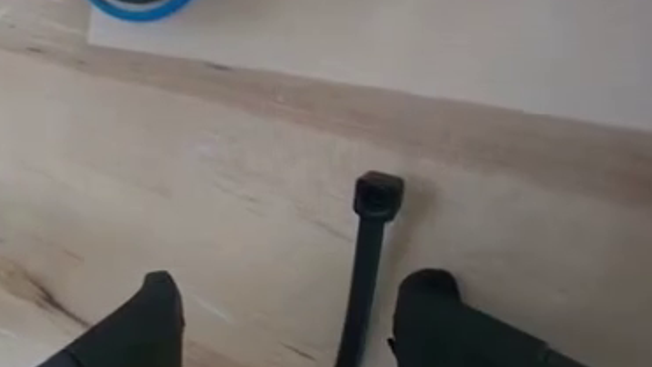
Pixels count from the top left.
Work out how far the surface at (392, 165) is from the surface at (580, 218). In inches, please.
The distance is about 1.2 inches.

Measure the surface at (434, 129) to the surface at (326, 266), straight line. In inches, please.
It's about 1.3 inches.

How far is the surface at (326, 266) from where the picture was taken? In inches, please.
About 4.5 inches.

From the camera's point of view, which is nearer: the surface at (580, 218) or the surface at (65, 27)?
The surface at (580, 218) is nearer the lens.

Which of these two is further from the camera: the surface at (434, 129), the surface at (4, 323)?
The surface at (4, 323) is more distant.

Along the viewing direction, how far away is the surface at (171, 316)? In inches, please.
About 3.3 inches from the camera.

